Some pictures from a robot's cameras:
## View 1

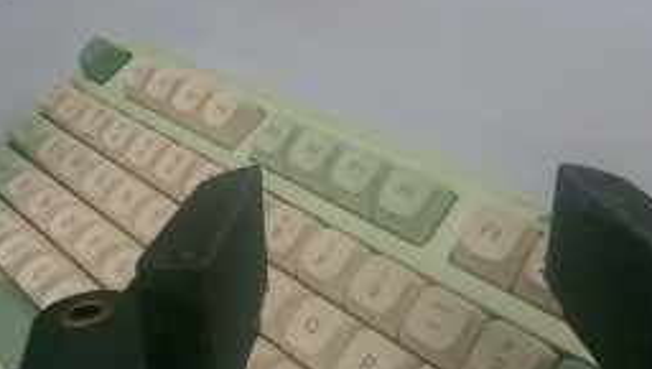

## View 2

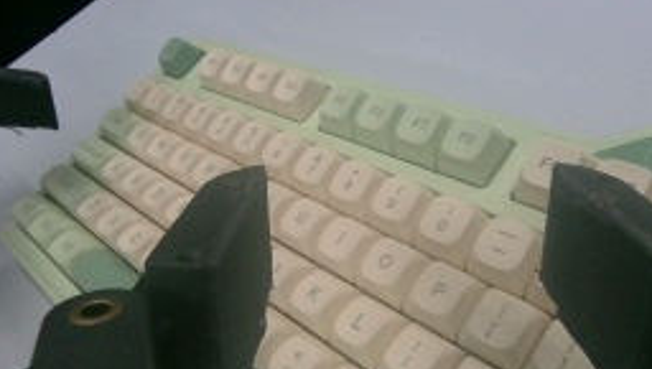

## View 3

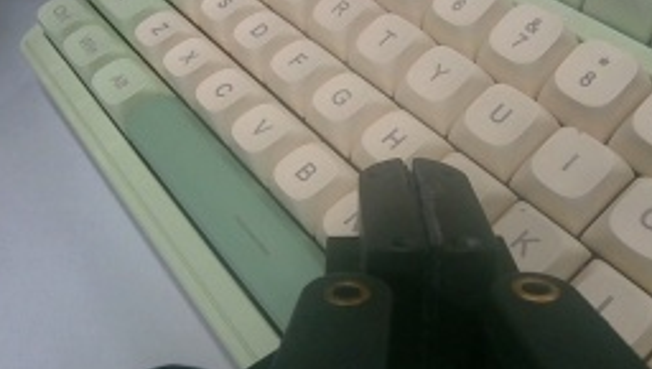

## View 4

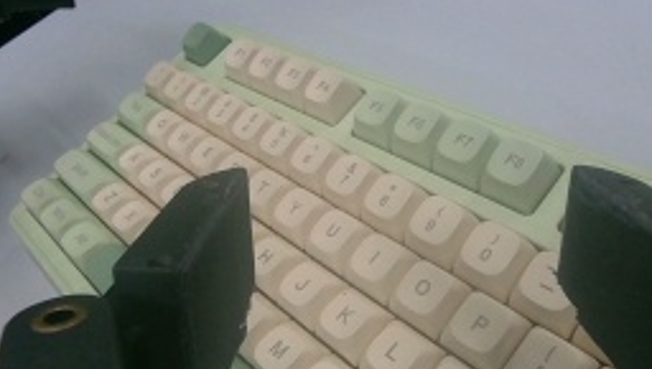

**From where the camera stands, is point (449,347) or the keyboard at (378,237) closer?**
point (449,347)

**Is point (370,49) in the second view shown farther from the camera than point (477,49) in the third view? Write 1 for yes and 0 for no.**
1

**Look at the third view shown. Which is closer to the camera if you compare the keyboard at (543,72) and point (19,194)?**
keyboard at (543,72)

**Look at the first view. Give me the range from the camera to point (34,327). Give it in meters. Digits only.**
0.070

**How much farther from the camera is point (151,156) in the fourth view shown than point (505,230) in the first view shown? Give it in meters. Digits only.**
0.100

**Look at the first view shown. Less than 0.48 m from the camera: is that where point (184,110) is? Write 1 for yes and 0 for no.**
1

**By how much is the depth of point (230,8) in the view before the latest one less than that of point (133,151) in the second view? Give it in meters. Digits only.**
0.096

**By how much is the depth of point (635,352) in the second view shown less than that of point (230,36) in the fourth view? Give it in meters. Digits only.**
0.212

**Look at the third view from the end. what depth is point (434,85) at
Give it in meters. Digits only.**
0.254

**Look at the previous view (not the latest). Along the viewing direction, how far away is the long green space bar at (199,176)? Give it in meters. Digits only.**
0.138

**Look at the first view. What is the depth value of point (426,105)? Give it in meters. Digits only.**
0.235

